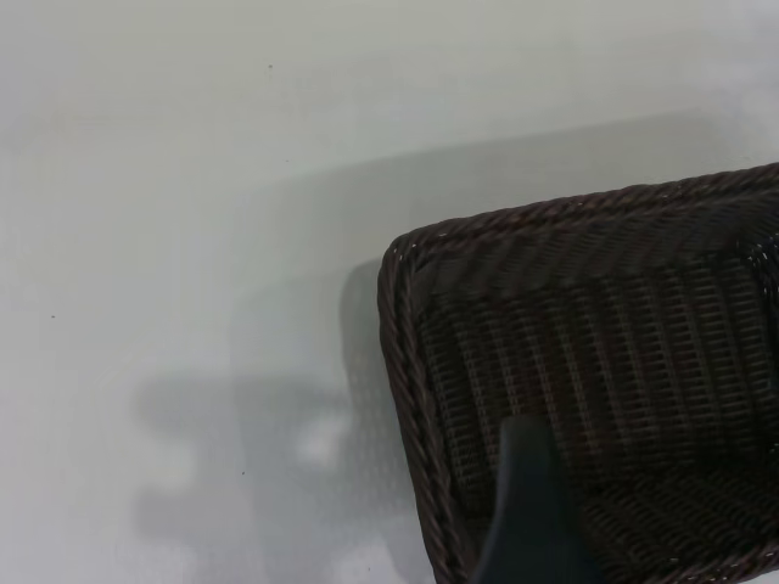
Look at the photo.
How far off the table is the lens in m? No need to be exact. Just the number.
0.45
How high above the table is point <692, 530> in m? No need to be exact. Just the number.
0.08
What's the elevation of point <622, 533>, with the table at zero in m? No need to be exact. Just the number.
0.06
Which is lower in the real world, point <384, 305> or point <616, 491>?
point <616, 491>
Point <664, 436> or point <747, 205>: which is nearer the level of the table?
point <664, 436>
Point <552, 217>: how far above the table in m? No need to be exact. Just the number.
0.11
